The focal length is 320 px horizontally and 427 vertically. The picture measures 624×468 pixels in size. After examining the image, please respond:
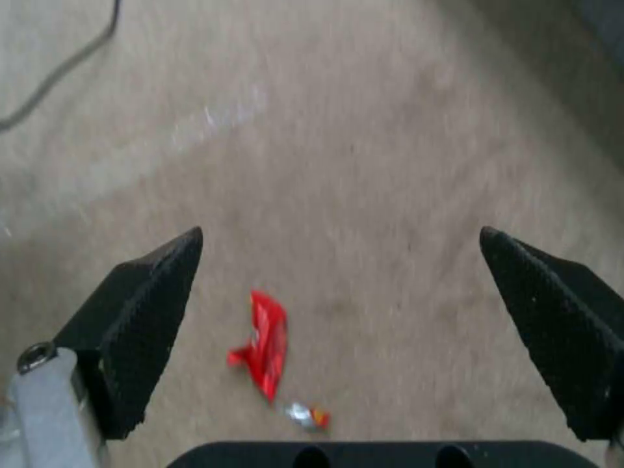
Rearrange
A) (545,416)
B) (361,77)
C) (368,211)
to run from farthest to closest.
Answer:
(361,77) → (368,211) → (545,416)

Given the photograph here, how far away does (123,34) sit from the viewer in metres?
0.559

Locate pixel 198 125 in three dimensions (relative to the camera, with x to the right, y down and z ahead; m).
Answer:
(-0.170, -0.120, 0.461)

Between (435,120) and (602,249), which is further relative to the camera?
(435,120)

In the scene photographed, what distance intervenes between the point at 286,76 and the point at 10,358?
44.2 centimetres

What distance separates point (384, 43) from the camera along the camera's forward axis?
0.505 meters

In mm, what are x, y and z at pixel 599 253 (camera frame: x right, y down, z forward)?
(325, 15, 357)

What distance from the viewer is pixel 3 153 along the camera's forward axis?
0.472m

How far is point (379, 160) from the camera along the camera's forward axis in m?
0.423

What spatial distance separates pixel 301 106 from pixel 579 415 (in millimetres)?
436

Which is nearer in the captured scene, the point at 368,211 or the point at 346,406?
the point at 346,406

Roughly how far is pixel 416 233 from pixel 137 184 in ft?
1.211

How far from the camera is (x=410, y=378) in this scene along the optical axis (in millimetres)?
320

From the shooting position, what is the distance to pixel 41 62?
0.546 meters

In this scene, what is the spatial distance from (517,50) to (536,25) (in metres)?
0.057

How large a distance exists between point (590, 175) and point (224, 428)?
0.486 meters

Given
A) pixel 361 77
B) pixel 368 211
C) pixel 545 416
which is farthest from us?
pixel 361 77

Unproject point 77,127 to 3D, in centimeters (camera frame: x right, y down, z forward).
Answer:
(-36.8, -12.5, 48.2)

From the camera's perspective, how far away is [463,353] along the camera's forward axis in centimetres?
32.9

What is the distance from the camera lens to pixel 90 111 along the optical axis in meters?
0.494

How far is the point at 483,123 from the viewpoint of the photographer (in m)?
0.434

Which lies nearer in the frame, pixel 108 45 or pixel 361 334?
pixel 361 334

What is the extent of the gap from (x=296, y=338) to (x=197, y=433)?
119 millimetres
